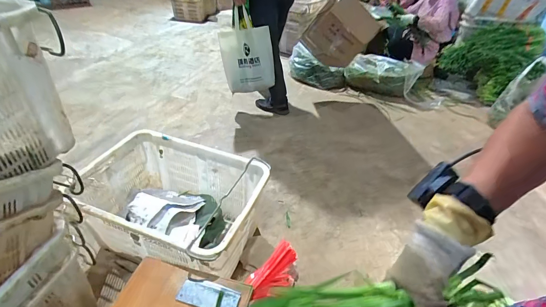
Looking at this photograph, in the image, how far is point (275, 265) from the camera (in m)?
0.929

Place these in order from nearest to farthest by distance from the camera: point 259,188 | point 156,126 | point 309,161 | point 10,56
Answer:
point 10,56 < point 259,188 < point 309,161 < point 156,126

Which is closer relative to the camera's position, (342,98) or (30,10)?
(30,10)

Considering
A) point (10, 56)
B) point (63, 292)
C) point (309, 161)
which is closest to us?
point (10, 56)

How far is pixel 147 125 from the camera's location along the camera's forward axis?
2.045 m

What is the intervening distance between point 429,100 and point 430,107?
0.310ft

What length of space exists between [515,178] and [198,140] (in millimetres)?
1727

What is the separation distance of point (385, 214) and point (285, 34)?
74.55 inches

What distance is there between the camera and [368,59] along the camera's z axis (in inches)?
93.81

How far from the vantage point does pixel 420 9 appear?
7.852 ft

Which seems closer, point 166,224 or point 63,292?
point 63,292

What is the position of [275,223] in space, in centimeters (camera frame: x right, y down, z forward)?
(1.3, 32.9, 141.0)

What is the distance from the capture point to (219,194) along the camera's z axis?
146.7 cm

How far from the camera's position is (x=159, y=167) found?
1.517m

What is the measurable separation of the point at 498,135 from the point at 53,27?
925mm

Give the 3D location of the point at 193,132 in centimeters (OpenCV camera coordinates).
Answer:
(-52.8, -14.1, 200.0)

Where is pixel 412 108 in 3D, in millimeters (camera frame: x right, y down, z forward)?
(1081, -345, 2322)

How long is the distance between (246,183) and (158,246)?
42.0 centimetres

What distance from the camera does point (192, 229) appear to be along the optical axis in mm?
1180

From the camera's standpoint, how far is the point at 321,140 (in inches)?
76.38

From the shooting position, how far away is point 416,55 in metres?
2.307

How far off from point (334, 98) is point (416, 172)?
884mm

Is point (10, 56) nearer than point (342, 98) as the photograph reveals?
Yes
